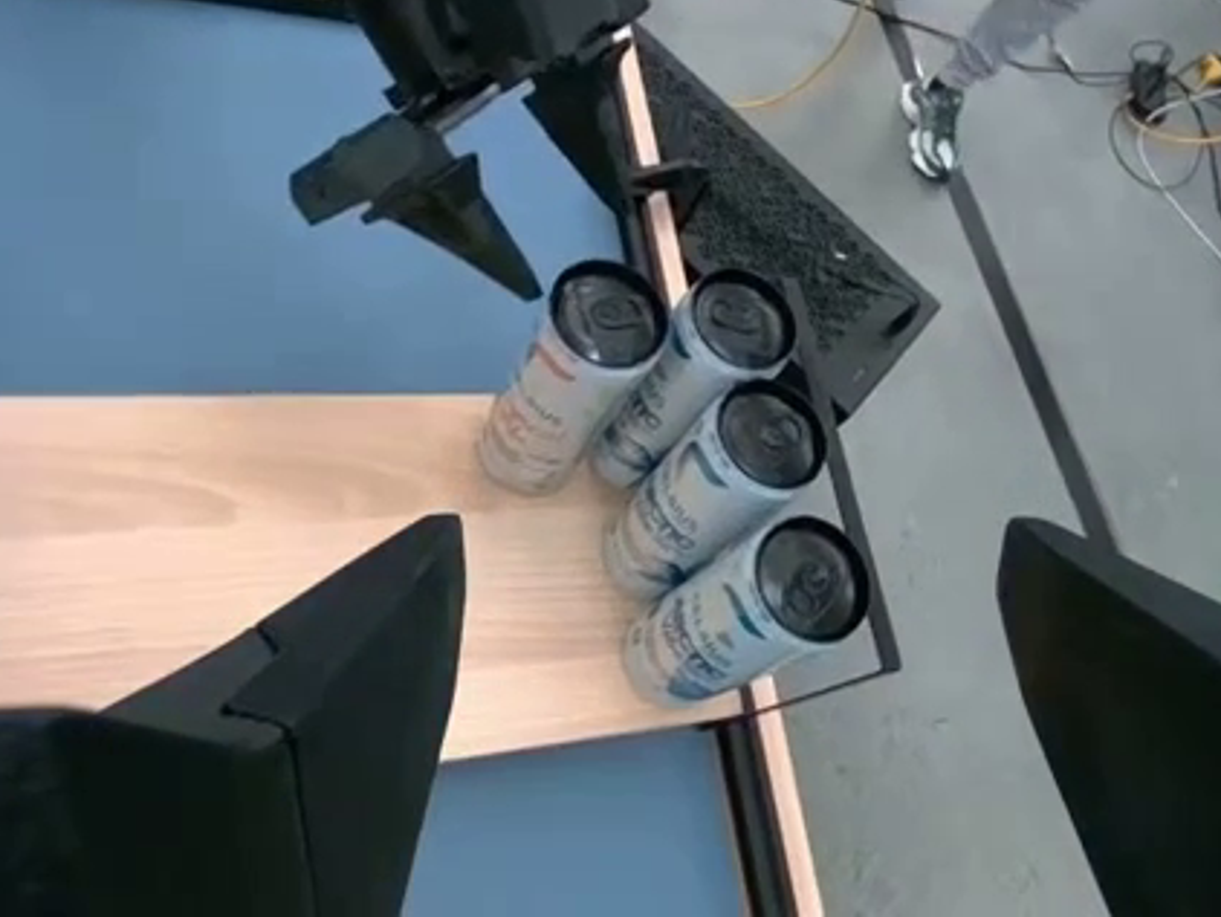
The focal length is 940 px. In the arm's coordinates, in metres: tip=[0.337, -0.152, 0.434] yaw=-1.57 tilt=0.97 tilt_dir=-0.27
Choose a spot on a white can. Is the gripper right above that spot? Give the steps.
White can: pixel (597, 342)
Spot straight below the gripper: (350, 879)
Error right in the image ≈ 0.049 m
Error up in the image ≈ 0.196 m
Image right, in the arm's axes = (cos(yaw), sin(yaw)) = (cos(-1.57), sin(-1.57)) = (0.001, -1.000)
Image up, in the arm's axes = (-sin(yaw), cos(yaw)) = (1.000, 0.001)
Move = error right * image right + error up * image up = 0.049 * (0.001, -1.000) + 0.196 * (1.000, 0.001) = (0.196, -0.049) m
New position = tip + move = (0.337, -0.152) + (0.196, -0.049) = (0.533, -0.201) m
Length of the move = sqrt(0.196^2 + (-0.049)^2) = 0.202 m
Lined up (within 0.02 m)? 0.202 >= 0.02, so no
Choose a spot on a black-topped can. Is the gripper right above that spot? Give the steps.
Black-topped can: pixel (745, 458)
Spot straight below the gripper: (350, 879)
Error right in the image ≈ 0.118 m
Error up in the image ≈ 0.153 m
Image right, in the arm's axes = (cos(yaw), sin(yaw)) = (cos(-1.57), sin(-1.57)) = (0.001, -1.000)
Image up, in the arm's axes = (-sin(yaw), cos(yaw)) = (1.000, 0.001)
Move = error right * image right + error up * image up = 0.118 * (0.001, -1.000) + 0.153 * (1.000, 0.001) = (0.153, -0.118) m
New position = tip + move = (0.337, -0.152) + (0.153, -0.118) = (0.490, -0.270) m
Length of the move = sqrt(0.153^2 + (-0.118)^2) = 0.193 m
Lined up (within 0.02 m)? 0.193 >= 0.02, so no
